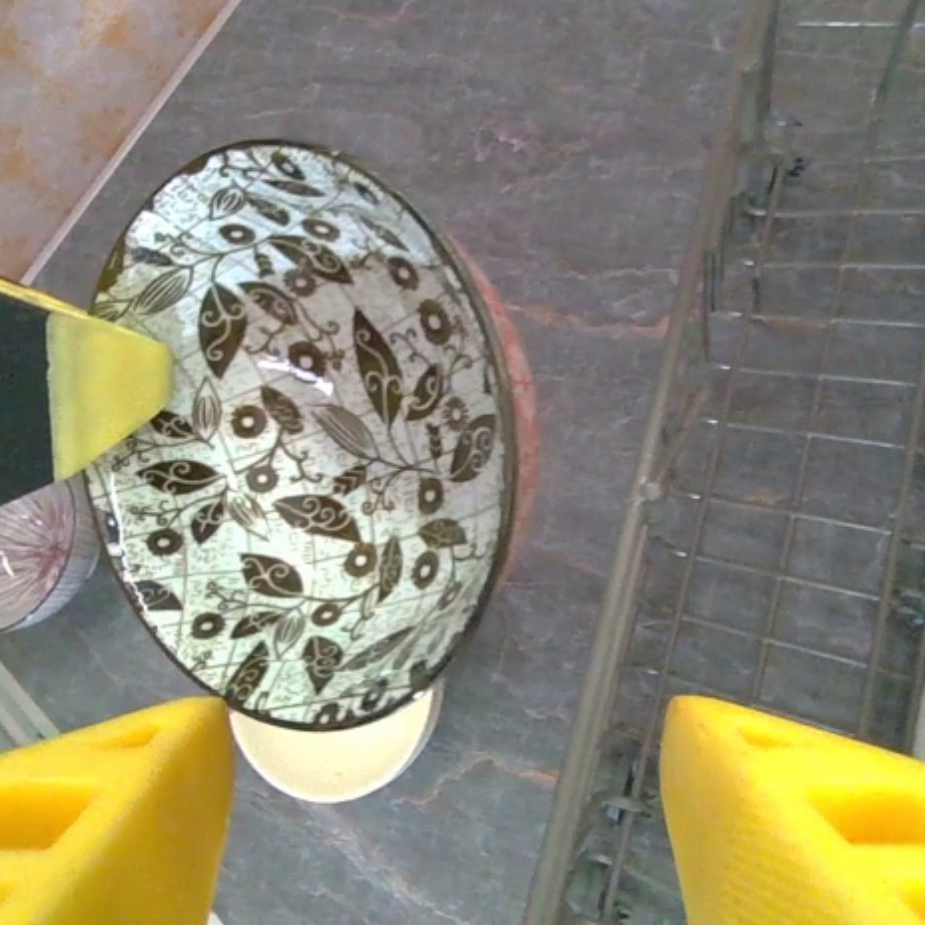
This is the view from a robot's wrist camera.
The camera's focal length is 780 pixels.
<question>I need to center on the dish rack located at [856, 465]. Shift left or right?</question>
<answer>right</answer>
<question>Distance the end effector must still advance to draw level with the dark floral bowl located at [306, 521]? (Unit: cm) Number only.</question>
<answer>10.5</answer>
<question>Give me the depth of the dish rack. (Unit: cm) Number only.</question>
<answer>39.5</answer>
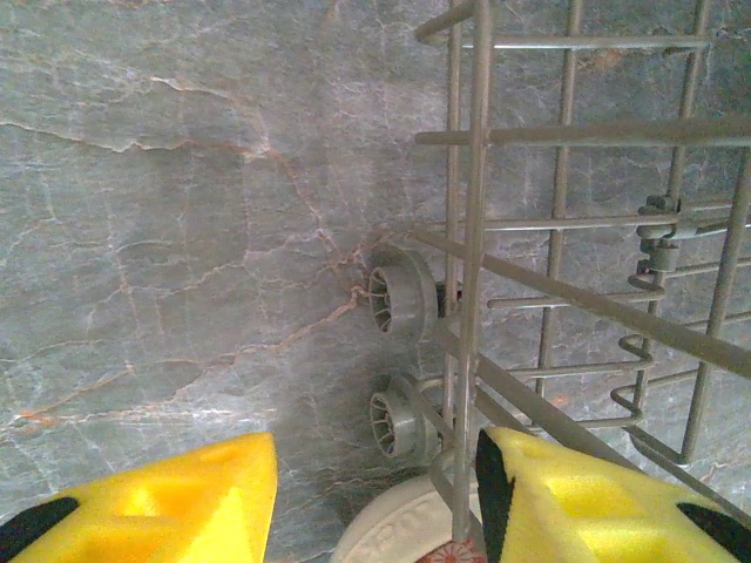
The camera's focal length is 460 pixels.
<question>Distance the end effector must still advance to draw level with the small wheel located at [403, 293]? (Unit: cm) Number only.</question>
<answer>6.9</answer>
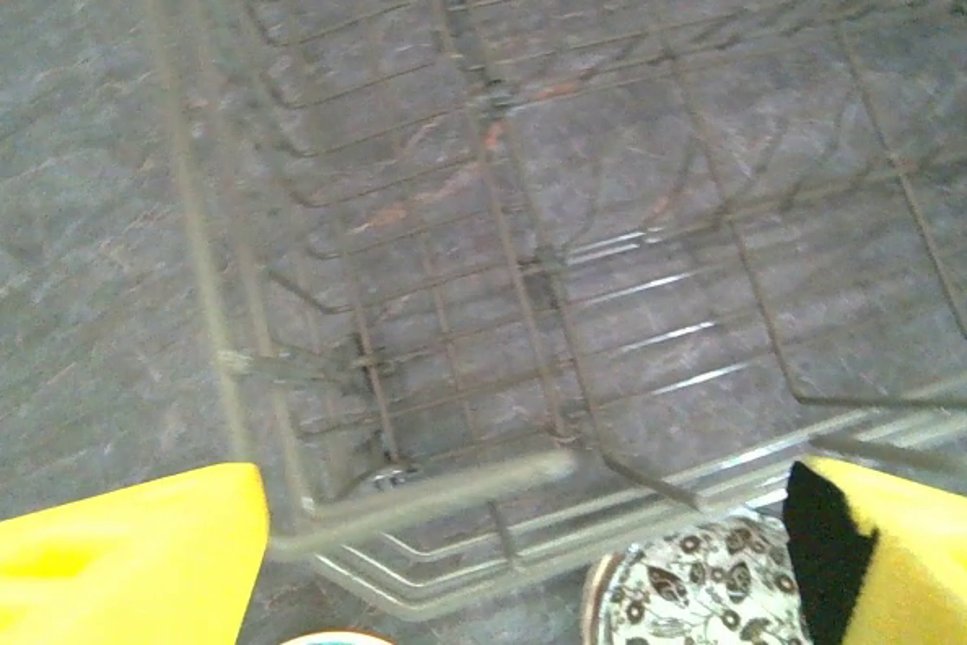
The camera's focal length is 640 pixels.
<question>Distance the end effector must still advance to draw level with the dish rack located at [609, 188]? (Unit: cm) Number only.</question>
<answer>30.3</answer>
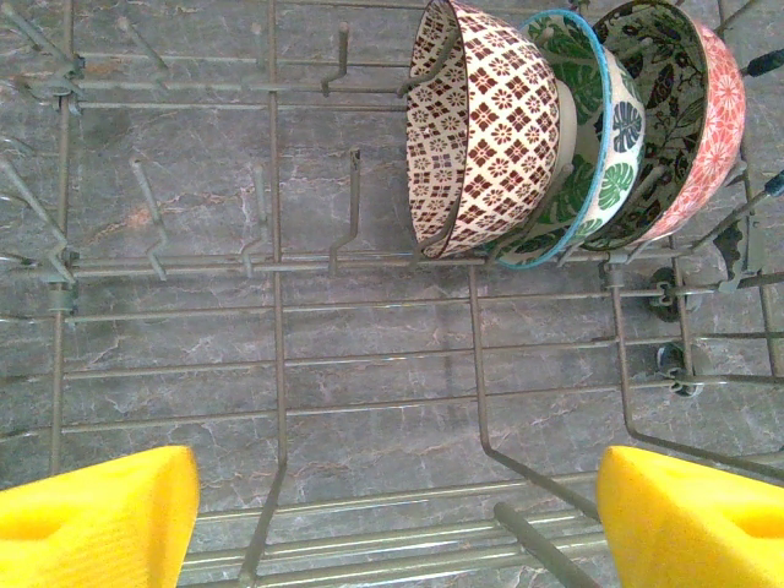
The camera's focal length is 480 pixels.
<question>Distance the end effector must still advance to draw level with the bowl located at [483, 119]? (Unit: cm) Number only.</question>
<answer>11.2</answer>
